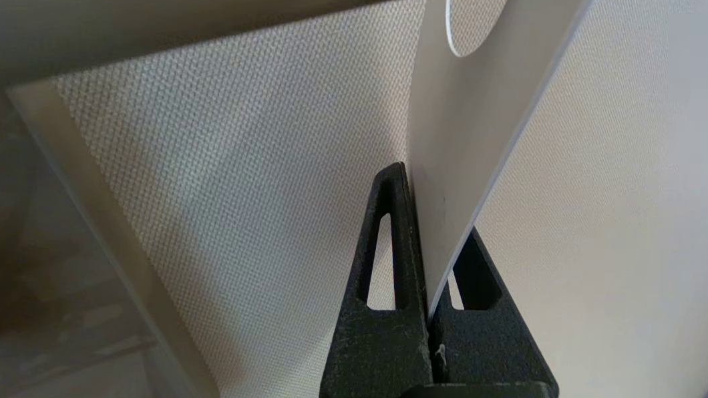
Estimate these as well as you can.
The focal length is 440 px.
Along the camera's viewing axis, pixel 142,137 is 4 inches out.
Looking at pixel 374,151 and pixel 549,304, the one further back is pixel 549,304.
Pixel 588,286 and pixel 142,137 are 11 inches apart.
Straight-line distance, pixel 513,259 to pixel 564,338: 5 inches.
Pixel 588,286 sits 11 inches from the camera.
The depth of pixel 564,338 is 12 inches.
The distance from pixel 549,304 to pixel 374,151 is 8 inches.
